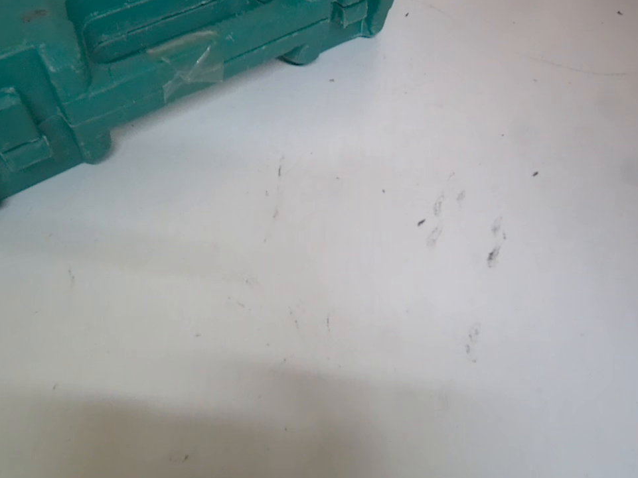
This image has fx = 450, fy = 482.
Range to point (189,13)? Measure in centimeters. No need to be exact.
21 centimeters
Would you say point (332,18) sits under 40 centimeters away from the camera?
Yes
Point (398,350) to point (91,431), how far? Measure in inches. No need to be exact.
4 inches
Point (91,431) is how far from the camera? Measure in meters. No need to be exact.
0.13 meters
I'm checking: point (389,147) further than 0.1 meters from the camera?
Yes
